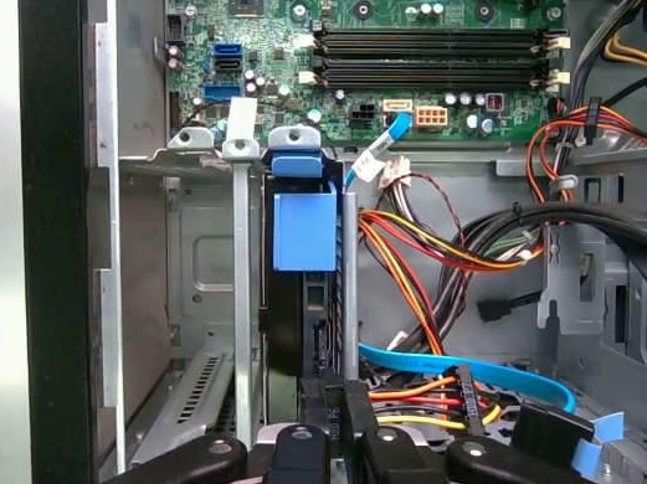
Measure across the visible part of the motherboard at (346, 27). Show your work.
True span ≈ 24.4 cm
Opposite edges: (167, 27), (560, 27)
Span in pixels = 560 - 167 = 393 px
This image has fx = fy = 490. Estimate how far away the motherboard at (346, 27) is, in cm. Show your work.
Depth = focal length * true span / span in pixels = 490 * 24.4 / 393 = 30.4 cm
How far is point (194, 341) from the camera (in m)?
0.322
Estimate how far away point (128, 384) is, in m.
0.222
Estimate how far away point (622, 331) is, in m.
0.317
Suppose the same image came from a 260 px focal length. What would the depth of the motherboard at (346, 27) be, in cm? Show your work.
Depth = focal length * true span / span in pixels = 260 * 24.4 / 393 = 16.1 cm
